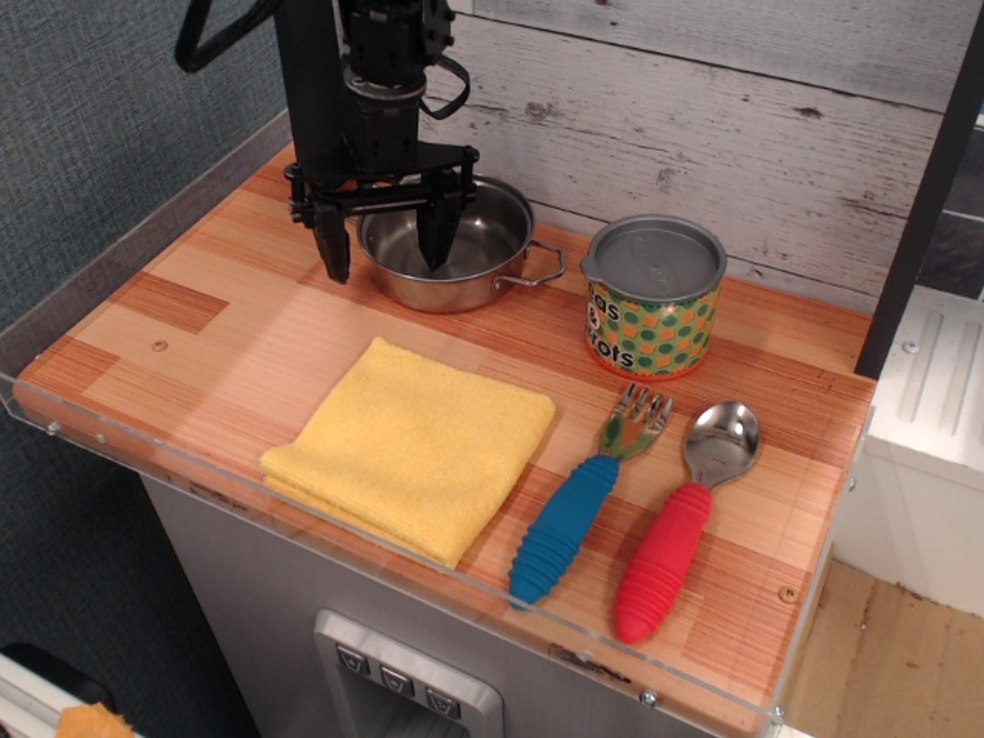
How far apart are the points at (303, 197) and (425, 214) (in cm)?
7.2
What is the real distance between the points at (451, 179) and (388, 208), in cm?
3.7
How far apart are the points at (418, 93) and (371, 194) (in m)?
0.066
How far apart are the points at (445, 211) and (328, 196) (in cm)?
6.2
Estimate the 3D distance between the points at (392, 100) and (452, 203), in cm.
7.3
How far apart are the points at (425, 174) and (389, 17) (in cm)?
10.3
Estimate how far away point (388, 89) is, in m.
0.442
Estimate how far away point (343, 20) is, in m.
0.435
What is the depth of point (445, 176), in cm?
49.7
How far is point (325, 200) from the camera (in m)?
0.475
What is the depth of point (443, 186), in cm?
49.5
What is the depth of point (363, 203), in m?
0.489
